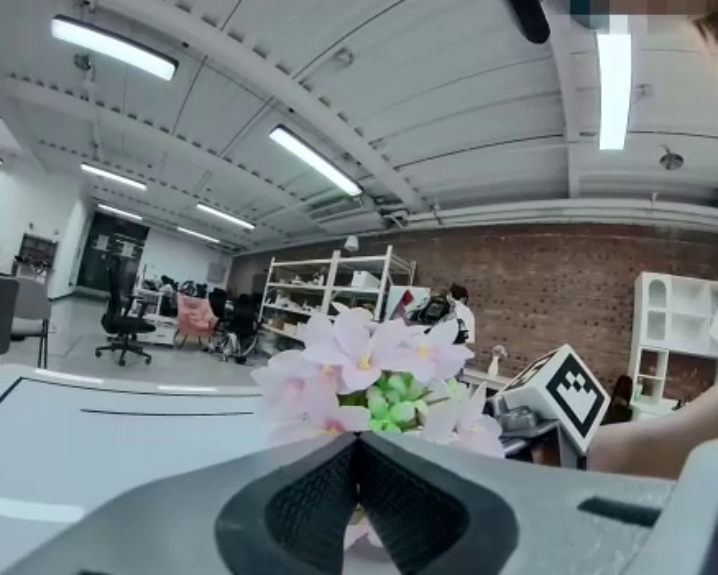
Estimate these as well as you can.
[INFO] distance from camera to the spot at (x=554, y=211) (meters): 2.26
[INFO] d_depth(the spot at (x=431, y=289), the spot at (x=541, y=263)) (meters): 0.82
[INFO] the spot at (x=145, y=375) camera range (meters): 1.98
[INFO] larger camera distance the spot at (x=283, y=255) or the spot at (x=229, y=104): spot at (x=283, y=255)
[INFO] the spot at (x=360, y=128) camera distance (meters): 2.40
